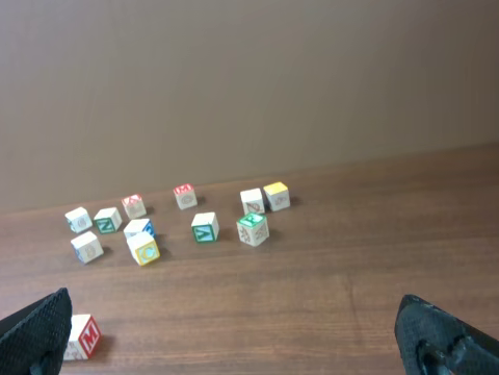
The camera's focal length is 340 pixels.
Taking the baseball cube at x=85, y=332 as reference, the green-faced cube at x=206, y=224 appears on the right side in the photo.
In image terms, the vertical direction the baseball cube at x=85, y=332 must move to reach the green-faced cube at x=206, y=224 is up.
